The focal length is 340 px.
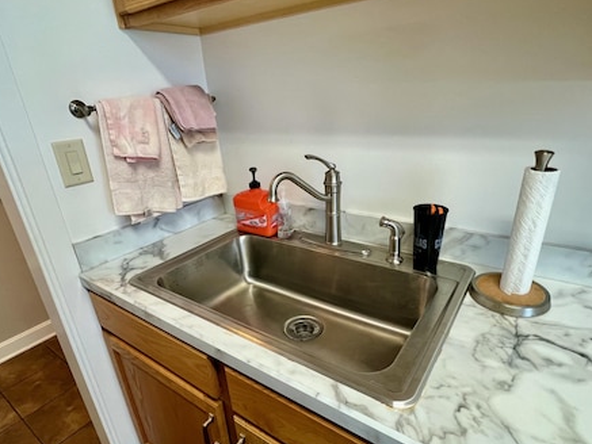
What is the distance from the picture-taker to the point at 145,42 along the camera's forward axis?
1.14 m

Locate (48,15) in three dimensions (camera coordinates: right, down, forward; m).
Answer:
(-0.64, -0.53, 0.92)

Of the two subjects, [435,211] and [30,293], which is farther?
[30,293]

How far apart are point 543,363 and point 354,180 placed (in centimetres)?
68

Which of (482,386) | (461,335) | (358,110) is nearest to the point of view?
(482,386)

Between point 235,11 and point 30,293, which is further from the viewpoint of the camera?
point 30,293

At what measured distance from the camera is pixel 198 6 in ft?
2.86

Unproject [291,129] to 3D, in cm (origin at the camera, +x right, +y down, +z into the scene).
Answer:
(-1, -31, 119)

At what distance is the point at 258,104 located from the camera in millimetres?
1241

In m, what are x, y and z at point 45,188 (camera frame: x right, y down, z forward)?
(-0.69, -0.09, 0.96)

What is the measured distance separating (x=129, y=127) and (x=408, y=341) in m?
0.97

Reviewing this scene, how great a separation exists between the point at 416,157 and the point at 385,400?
68 centimetres

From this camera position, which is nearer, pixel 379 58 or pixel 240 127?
pixel 379 58

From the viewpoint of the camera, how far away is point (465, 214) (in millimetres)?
958

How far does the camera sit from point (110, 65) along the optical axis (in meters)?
1.06

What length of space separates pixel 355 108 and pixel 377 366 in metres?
0.73

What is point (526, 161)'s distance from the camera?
0.84 m

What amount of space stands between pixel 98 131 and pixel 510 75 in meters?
1.12

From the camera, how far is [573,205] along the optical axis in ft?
2.66

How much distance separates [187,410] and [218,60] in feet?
3.82

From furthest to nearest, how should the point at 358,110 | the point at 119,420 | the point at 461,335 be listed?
the point at 119,420
the point at 358,110
the point at 461,335

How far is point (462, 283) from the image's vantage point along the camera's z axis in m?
0.85

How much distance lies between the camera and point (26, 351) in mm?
2069
